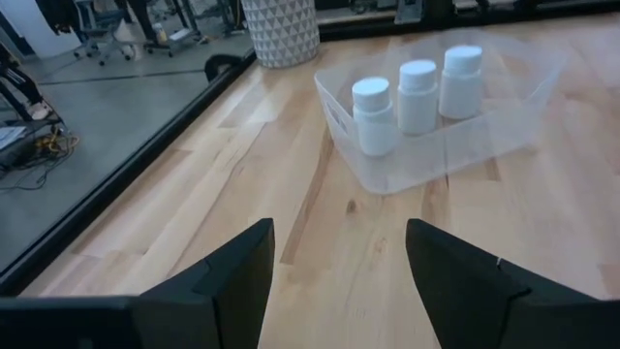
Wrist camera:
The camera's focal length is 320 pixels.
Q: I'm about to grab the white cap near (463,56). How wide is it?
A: 3.5 centimetres
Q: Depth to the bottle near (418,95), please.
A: 32.1 centimetres
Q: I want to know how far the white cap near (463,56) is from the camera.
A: 32.0 centimetres
